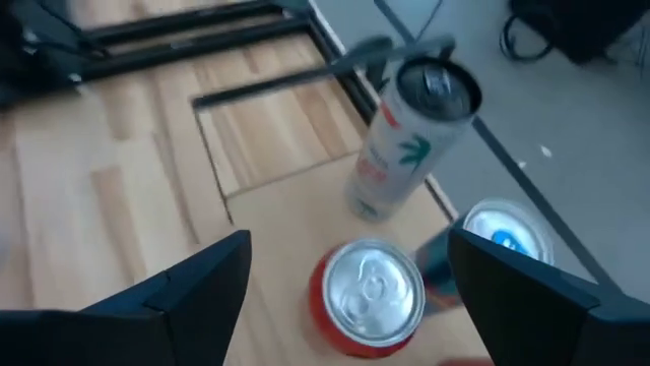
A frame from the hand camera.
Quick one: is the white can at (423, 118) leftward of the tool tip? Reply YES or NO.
NO
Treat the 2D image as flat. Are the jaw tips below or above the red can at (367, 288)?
above
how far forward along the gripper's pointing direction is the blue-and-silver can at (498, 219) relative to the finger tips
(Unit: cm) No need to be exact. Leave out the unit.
7
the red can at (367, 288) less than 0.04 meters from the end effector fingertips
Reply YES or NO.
NO
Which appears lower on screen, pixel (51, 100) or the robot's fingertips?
the robot's fingertips
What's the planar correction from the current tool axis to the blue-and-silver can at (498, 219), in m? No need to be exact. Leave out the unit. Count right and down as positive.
[0.09, 0.03]
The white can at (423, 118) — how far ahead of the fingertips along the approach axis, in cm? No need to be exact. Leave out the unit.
9
